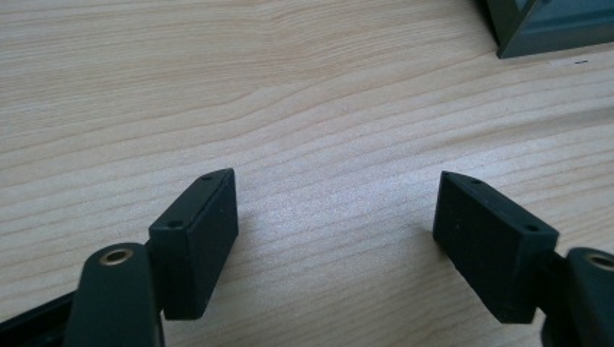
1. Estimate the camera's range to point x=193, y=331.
9.7 cm
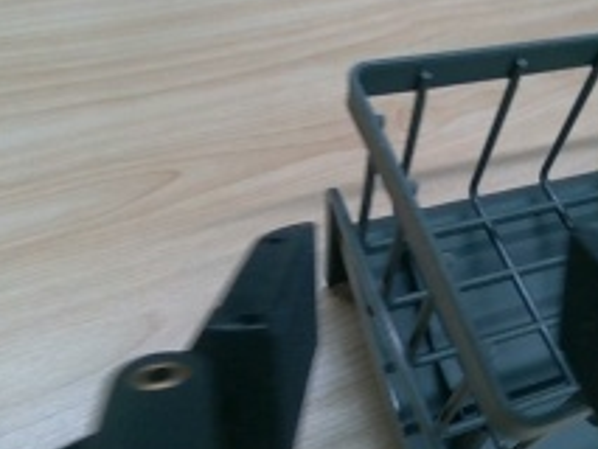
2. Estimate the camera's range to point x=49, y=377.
20.8 cm
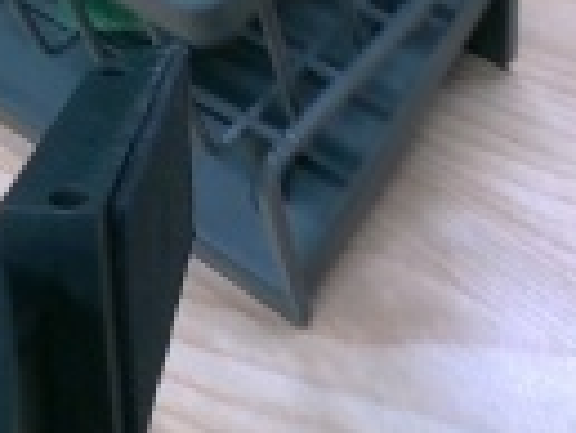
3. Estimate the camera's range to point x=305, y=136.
18.6 cm
